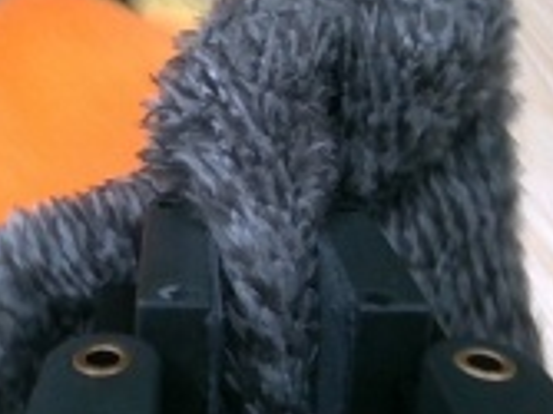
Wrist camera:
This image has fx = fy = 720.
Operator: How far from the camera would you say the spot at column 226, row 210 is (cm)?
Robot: Roughly 8.5 centimetres from the viewpoint.
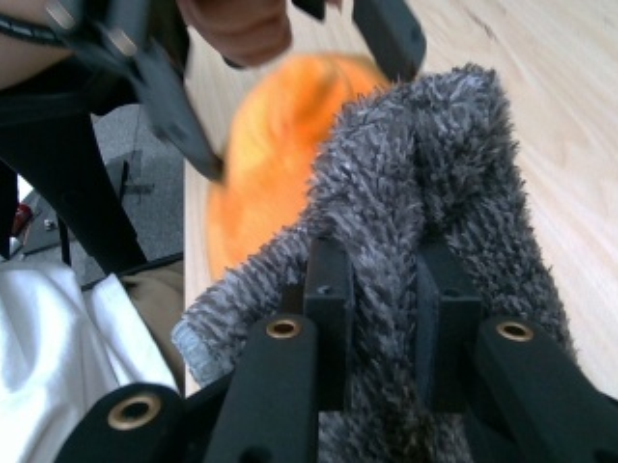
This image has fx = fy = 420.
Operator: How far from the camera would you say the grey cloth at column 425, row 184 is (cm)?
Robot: Roughly 8.5 centimetres from the viewpoint.
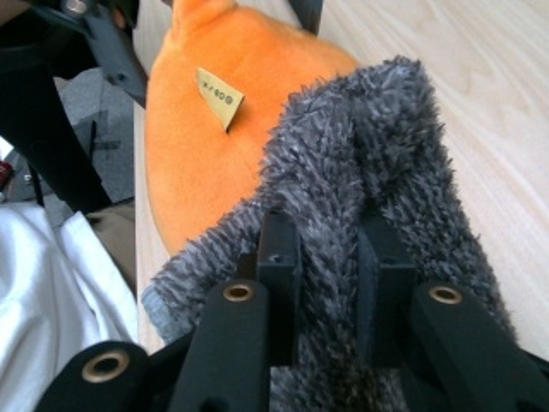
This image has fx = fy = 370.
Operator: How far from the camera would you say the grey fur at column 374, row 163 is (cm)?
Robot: Roughly 8.7 centimetres from the viewpoint.
